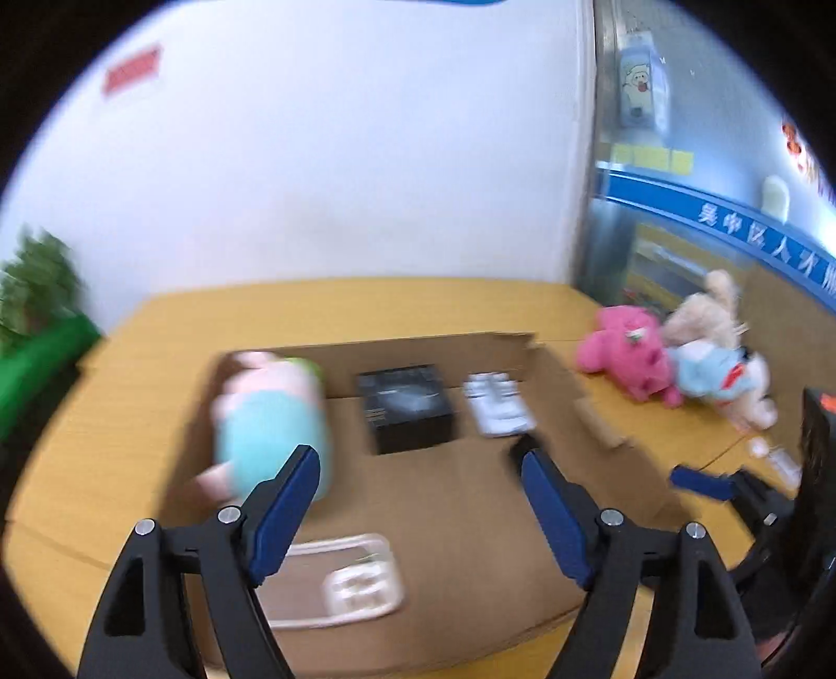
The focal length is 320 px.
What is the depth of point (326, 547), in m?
0.244
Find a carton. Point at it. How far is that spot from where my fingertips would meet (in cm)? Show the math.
Where the fingertips would meet: pixel (419, 445), depth ≈ 13.1 cm
Carton: pixel (408, 408), depth ≈ 35.3 cm
Forward = object depth - fingertip depth = 35.3 - 13.1 = 22.2 cm
Right of the fingertips ≈ -1.2 cm
Down from the fingertips ≈ 1.7 cm
Straight-line distance = √(forward² + right² + down²) = √(22.2² + (-1.2)² + 1.7²) = 22.3 cm
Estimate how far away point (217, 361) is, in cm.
34.3
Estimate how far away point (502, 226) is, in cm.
90.1
